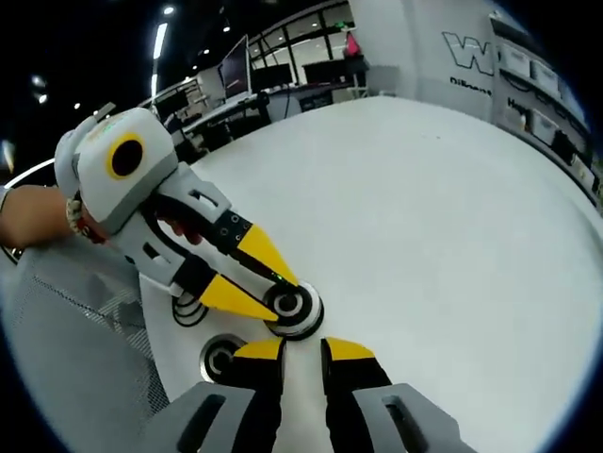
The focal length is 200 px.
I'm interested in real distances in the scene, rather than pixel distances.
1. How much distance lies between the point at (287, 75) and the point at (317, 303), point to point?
My estimate is 294.6 centimetres.
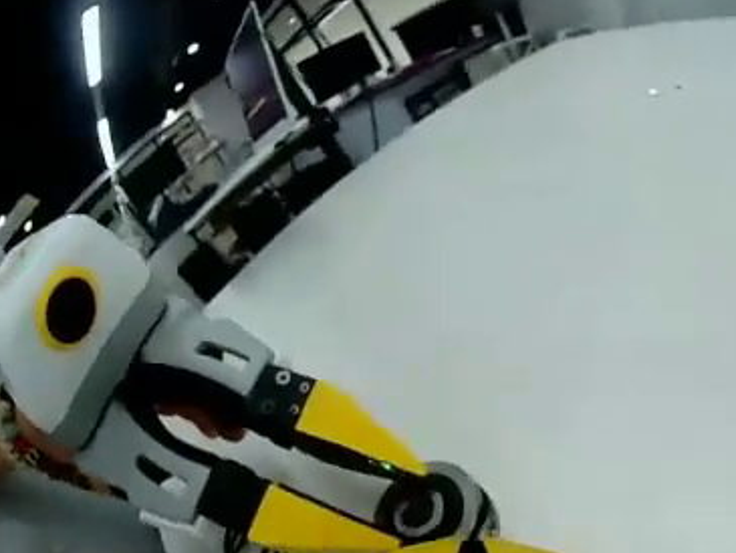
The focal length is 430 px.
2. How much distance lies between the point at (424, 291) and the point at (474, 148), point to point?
My estimate is 25.5 centimetres.
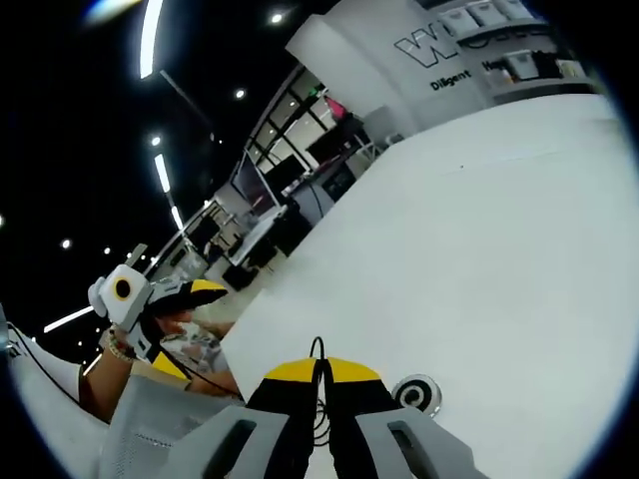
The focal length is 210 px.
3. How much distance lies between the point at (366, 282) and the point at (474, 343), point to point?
My estimate is 18.9 centimetres.
